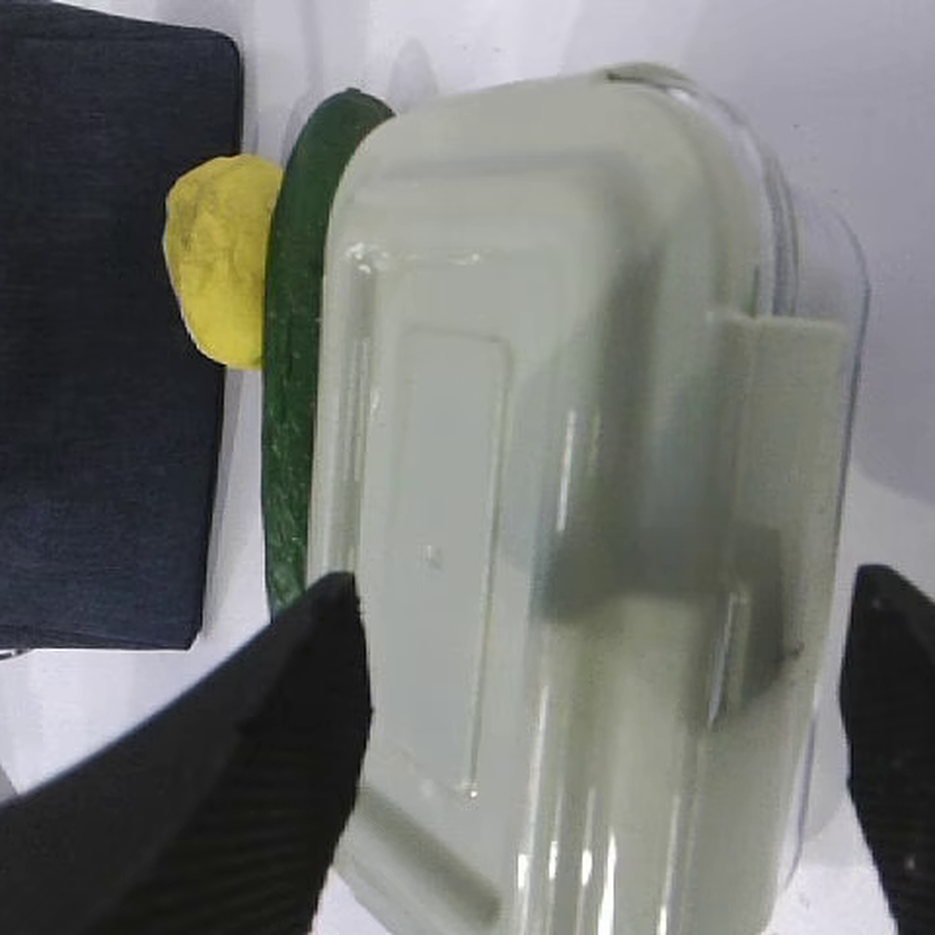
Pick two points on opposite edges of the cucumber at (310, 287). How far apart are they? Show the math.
Real span ≈ 11.2 cm
Endpoints: (265, 531), (346, 93)
Apparent span = √((346 - 265)² + (531 - 93)²) = 445 px
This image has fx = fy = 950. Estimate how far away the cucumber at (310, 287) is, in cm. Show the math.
Distance = focal length × real span / apparent span = 950 × 11.2 / 445 = 23.9 cm
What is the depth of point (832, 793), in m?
0.170
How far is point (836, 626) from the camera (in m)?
0.167
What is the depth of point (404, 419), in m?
0.155
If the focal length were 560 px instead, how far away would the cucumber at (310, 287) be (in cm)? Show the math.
Distance = focal length × real span / apparent span = 560 × 11.2 / 445 = 14.1 cm
